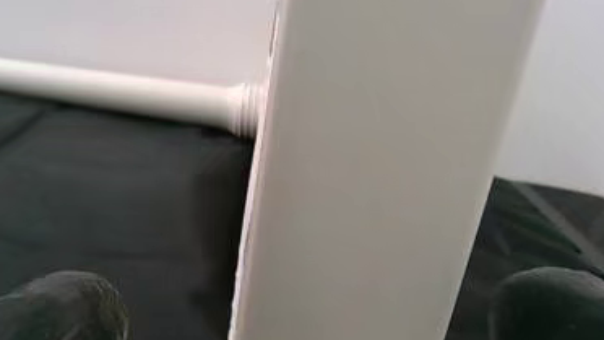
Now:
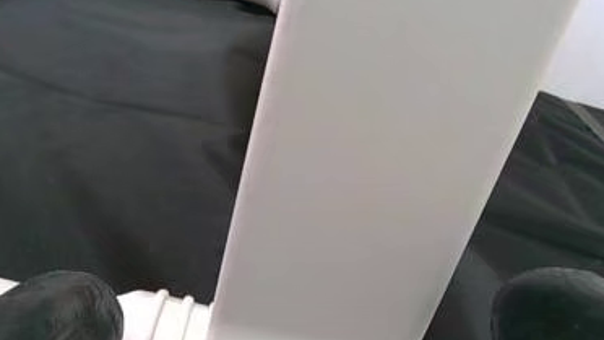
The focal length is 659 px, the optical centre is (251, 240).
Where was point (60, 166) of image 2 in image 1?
hidden
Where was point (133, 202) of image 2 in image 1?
out of view
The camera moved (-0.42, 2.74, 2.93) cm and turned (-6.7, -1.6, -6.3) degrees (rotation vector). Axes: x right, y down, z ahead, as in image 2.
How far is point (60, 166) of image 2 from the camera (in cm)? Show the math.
Same point in image 1: hidden, so can't triangulate
Depth: about 26.6 cm
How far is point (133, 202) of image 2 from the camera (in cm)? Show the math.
Same point in image 1: out of view, so can't triangulate
Depth: about 25.5 cm
